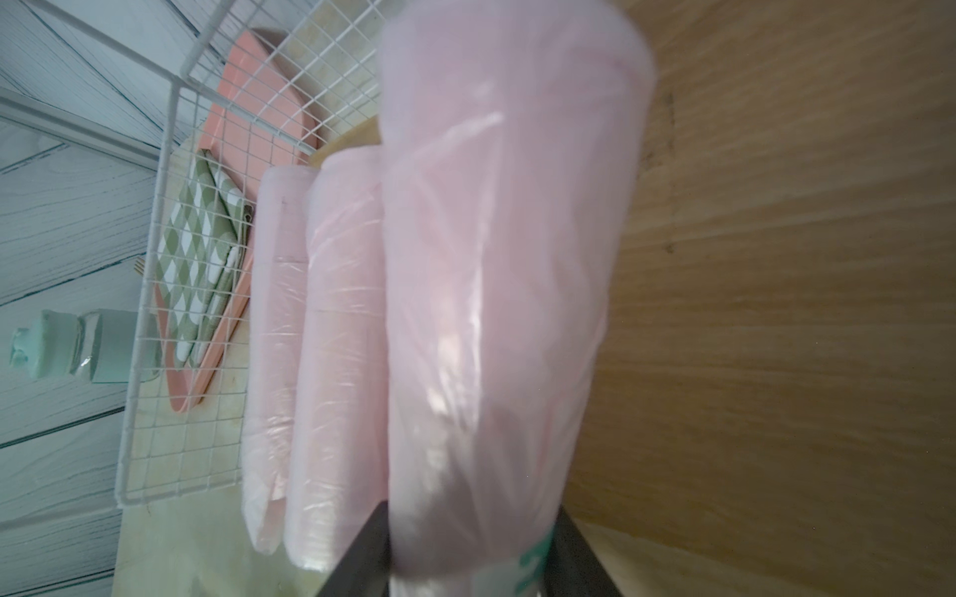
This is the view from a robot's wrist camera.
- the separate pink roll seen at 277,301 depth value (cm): 14.0
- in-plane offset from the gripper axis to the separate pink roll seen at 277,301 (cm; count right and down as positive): [-8.3, -3.0]
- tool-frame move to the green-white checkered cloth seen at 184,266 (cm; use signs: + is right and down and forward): [-30.2, 2.4, 26.8]
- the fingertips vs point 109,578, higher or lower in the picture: higher
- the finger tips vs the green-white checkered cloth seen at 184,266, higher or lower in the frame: lower
